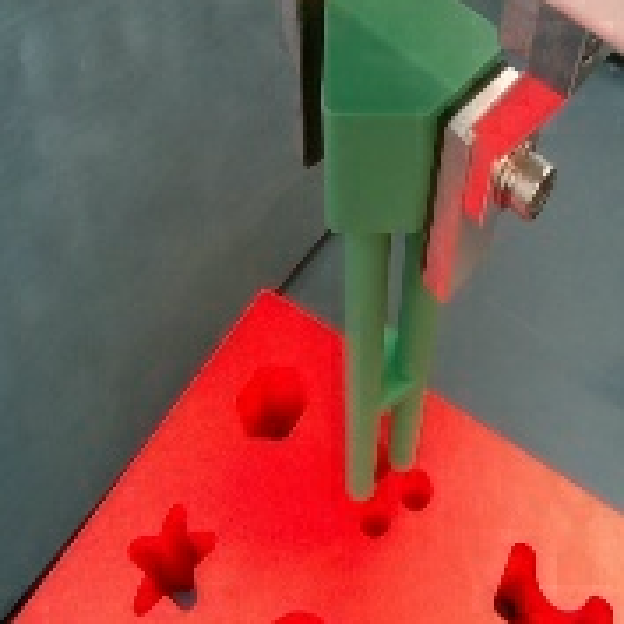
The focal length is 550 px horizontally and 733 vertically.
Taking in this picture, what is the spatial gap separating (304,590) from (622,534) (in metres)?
0.133

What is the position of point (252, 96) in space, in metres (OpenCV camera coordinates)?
(-0.039, -0.107, 0.369)

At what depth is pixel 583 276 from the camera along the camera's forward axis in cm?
35.5

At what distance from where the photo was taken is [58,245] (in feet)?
1.003

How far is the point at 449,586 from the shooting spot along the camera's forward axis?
220 millimetres

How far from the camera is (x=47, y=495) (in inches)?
11.64

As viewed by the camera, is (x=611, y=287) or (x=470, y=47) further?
(x=611, y=287)

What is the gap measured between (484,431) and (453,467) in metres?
0.021

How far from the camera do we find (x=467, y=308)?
35.4cm

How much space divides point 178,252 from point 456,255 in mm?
242

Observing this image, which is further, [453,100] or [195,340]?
[195,340]

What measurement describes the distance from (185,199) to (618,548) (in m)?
0.269

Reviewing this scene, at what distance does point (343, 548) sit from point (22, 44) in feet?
0.848

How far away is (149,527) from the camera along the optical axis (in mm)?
249

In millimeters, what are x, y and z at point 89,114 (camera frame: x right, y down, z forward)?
(-125, -84, 318)

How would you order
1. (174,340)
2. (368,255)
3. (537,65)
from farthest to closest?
1. (174,340)
2. (368,255)
3. (537,65)

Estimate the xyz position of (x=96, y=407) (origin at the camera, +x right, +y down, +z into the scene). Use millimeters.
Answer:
(-117, 39, 310)

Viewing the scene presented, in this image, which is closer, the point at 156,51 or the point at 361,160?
the point at 361,160

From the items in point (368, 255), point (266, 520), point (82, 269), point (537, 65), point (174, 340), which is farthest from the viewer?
point (174, 340)

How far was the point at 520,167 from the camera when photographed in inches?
4.27

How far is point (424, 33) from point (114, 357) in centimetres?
24.6

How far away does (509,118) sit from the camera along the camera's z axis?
0.107 meters

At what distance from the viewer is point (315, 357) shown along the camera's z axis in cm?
28.5
